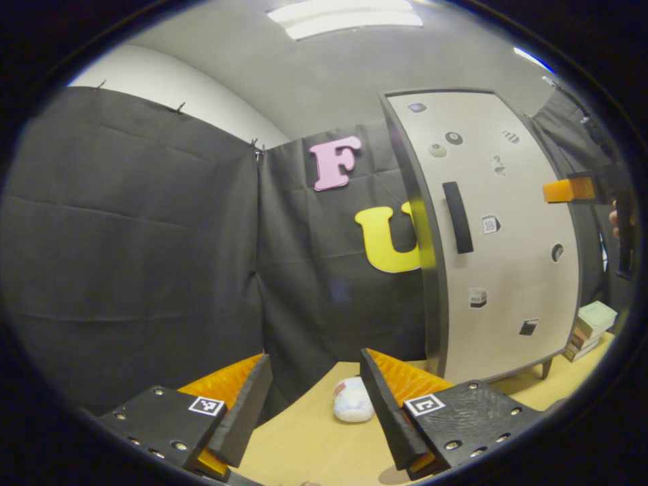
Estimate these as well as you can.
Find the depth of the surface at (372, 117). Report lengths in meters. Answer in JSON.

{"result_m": 2.498}

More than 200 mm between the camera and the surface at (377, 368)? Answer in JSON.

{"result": false}

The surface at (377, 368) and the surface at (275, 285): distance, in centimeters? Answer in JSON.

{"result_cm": 104.3}

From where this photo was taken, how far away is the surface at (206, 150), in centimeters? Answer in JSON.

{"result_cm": 98.3}

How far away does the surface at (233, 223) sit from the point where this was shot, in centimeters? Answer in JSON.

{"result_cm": 107.4}

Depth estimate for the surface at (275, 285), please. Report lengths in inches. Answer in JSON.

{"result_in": 43.2}

